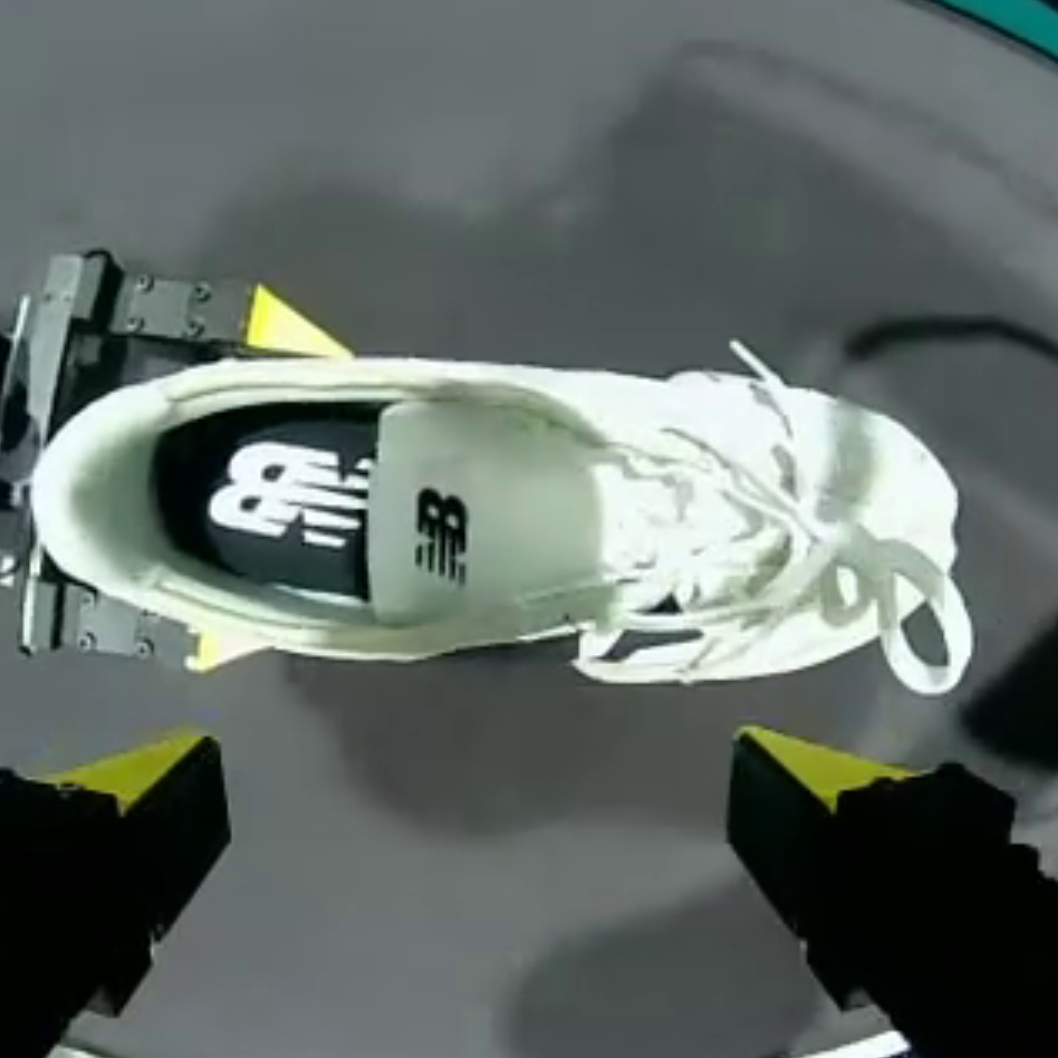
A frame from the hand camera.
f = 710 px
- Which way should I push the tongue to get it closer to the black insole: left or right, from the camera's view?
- Left
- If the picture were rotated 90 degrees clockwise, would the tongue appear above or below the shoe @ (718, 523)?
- Above
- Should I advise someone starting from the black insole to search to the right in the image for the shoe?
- Yes
